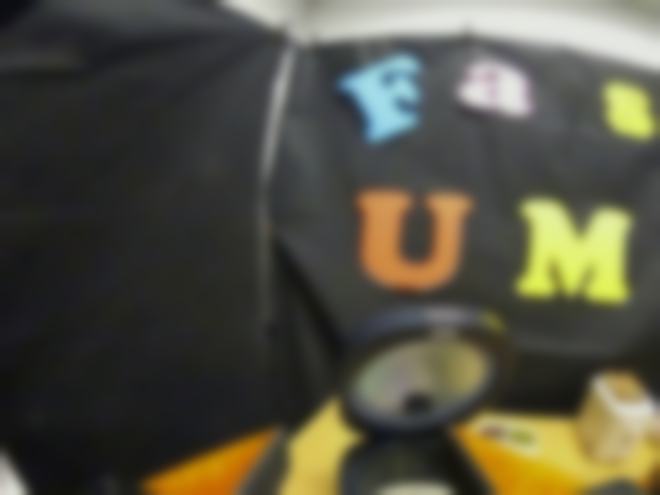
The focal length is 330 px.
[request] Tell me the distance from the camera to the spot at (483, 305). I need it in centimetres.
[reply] Approx. 79.5 centimetres.
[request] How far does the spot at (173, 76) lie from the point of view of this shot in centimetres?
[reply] Approx. 65.4 centimetres.
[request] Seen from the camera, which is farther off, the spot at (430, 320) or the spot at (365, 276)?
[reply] The spot at (365, 276).
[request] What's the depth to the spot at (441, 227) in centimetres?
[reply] Approx. 85.8 centimetres.
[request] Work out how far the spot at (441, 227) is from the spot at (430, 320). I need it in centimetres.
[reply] Approx. 60.9 centimetres.
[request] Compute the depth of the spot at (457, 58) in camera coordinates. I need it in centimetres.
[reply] Approx. 85.4 centimetres.
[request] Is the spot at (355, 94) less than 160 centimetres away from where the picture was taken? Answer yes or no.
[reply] Yes.
